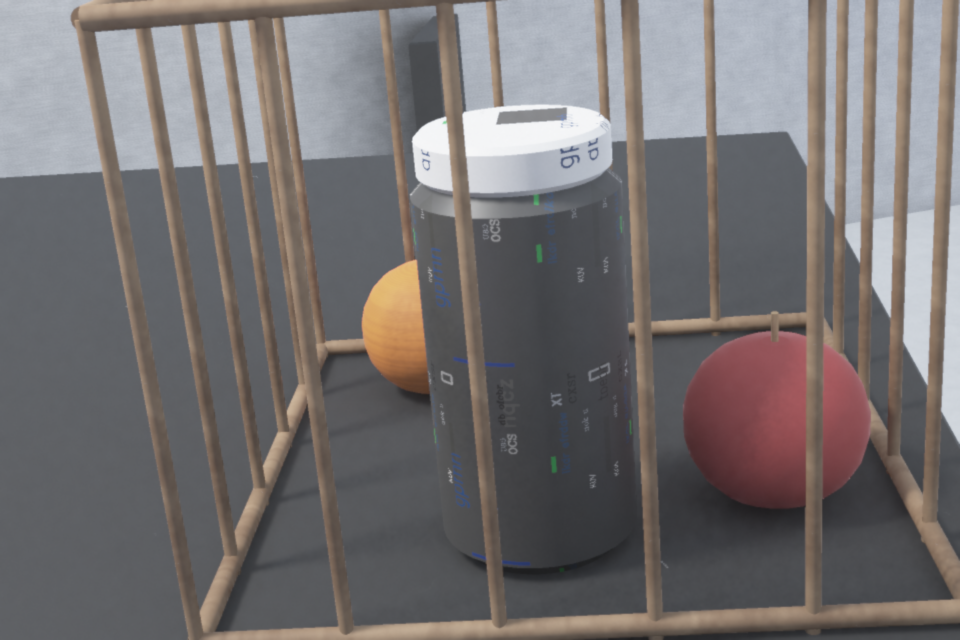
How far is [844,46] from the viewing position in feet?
1.709

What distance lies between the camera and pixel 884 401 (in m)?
0.537

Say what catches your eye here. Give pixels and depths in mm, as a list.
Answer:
- jar (531, 334): 400 mm

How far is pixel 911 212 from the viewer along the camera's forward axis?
3869 millimetres

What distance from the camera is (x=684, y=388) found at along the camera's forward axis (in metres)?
0.565

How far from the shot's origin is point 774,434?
43.2cm

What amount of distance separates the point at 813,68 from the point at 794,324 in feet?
0.959

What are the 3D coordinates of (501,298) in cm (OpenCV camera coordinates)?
(0.6, -0.6, 39.7)

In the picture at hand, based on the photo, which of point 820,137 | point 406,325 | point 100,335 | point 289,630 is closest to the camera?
point 820,137

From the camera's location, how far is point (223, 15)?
33.5cm

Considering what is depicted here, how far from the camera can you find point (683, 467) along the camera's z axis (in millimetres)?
498

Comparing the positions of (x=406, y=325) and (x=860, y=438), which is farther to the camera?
(x=406, y=325)

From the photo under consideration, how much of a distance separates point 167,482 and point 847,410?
218 millimetres

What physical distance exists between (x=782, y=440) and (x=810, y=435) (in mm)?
62

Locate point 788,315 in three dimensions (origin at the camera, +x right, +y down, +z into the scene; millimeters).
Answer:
(142, -2, 613)

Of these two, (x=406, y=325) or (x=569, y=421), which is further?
(x=406, y=325)

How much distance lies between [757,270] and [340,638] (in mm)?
373

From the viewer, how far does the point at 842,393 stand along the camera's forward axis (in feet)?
1.436
